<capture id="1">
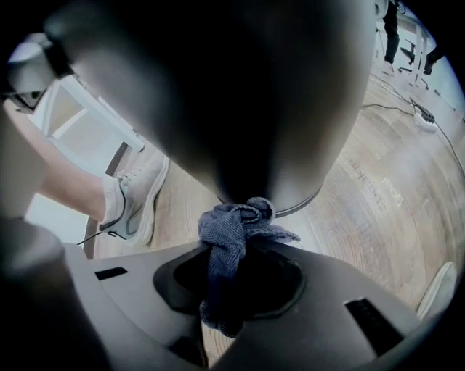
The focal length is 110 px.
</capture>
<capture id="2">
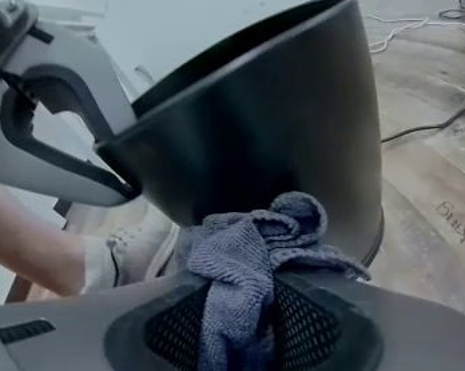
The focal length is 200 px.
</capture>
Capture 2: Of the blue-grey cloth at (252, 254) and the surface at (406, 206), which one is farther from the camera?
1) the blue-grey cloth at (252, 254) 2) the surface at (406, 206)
2
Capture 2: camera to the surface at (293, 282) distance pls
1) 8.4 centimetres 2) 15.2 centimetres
1
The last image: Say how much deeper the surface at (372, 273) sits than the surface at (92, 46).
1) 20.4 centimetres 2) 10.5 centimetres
2
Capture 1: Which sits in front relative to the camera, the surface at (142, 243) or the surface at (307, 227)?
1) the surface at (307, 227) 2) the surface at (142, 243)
1
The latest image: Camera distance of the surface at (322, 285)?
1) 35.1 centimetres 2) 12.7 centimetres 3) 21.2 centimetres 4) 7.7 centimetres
4
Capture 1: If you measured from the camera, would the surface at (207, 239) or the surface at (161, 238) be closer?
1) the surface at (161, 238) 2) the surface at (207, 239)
2
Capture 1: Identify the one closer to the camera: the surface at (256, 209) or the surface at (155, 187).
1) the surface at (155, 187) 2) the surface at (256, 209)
2
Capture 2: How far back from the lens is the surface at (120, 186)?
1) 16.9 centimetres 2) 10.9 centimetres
2
